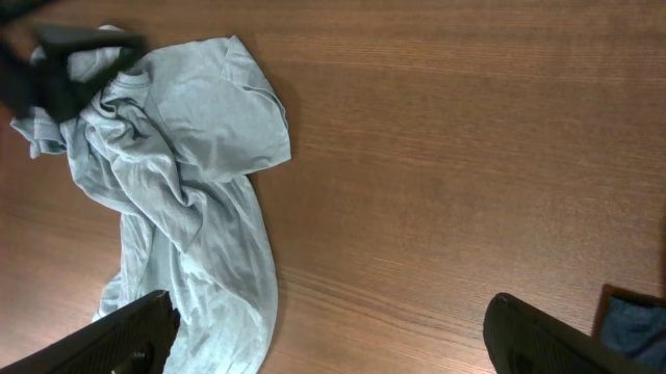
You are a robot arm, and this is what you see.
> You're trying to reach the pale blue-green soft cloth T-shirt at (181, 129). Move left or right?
left
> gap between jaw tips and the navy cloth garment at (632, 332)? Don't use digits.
thirty-five centimetres
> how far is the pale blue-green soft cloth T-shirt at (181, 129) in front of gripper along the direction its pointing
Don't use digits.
thirty-five centimetres
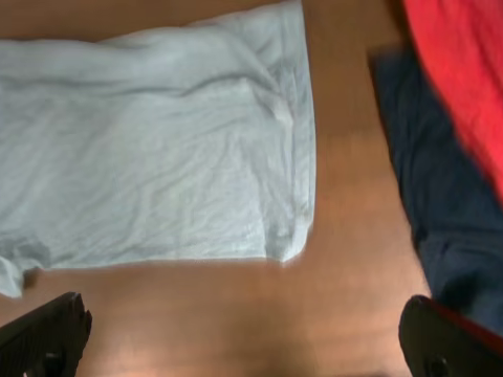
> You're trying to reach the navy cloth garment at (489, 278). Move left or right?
right
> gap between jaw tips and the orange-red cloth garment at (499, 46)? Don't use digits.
forty-one centimetres
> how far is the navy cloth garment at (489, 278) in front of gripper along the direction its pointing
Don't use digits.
twenty-two centimetres
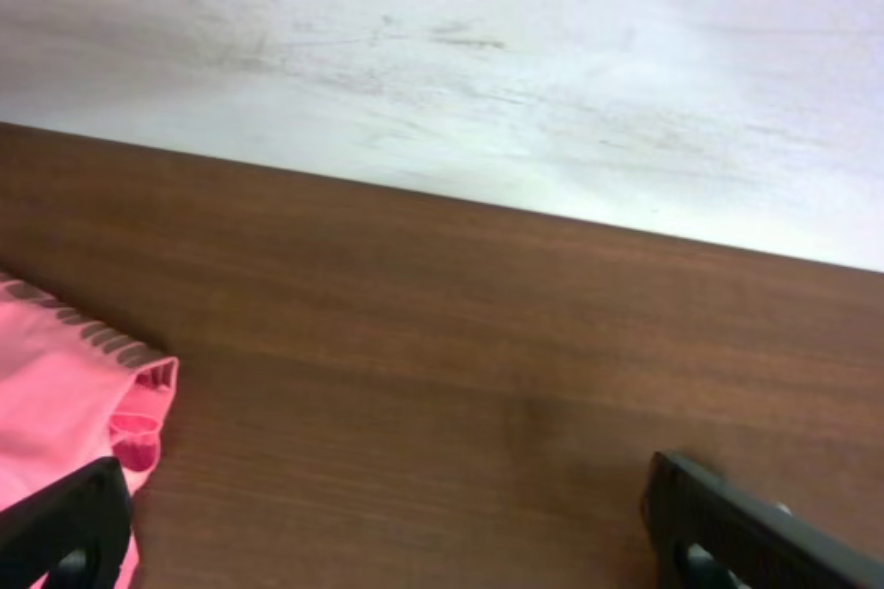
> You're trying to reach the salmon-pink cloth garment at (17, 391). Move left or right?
left
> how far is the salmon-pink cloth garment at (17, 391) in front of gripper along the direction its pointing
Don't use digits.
eighteen centimetres
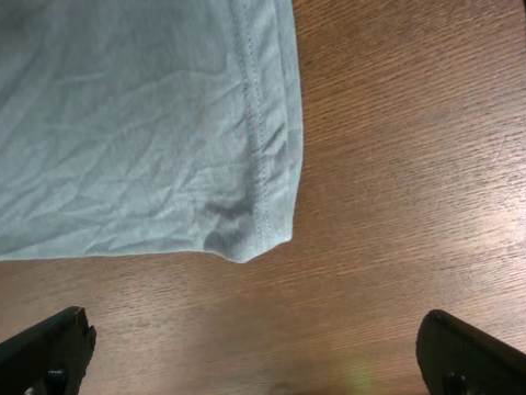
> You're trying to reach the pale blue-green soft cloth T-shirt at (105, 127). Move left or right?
left
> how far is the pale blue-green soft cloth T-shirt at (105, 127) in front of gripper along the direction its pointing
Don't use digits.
fourteen centimetres
